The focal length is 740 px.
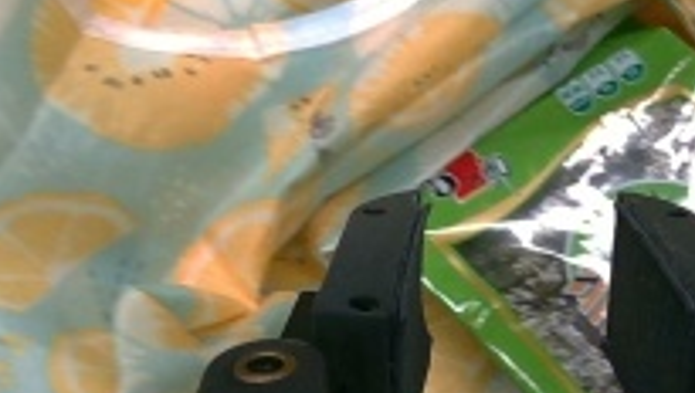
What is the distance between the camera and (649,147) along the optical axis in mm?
183

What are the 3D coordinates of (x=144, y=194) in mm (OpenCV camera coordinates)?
(-42, 0, 165)

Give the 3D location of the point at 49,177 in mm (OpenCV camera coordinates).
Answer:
(-58, -3, 158)

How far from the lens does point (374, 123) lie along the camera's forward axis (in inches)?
6.76

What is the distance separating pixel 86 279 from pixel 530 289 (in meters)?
0.096

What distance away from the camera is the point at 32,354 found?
163mm

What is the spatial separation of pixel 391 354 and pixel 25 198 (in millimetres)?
106

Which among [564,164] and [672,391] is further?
[564,164]

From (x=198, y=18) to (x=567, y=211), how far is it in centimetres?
9.6

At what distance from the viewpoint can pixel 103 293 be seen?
0.544 ft

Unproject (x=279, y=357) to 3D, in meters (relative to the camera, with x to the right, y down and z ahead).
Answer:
(-0.007, 0.016, 0.076)

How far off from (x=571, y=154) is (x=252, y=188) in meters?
0.080

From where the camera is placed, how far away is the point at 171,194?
167mm

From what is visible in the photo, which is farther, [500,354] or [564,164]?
[564,164]

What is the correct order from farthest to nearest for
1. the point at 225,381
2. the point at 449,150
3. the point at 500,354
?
the point at 449,150 > the point at 500,354 > the point at 225,381

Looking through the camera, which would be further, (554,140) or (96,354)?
(554,140)

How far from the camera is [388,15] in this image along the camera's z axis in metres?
0.172

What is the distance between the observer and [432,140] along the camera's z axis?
179 millimetres

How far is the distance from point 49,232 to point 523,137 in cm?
11.0

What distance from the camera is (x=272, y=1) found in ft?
0.586

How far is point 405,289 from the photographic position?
84 mm

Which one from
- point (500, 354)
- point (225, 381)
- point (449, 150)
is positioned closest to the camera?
point (225, 381)

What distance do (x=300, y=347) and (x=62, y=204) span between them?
0.324ft
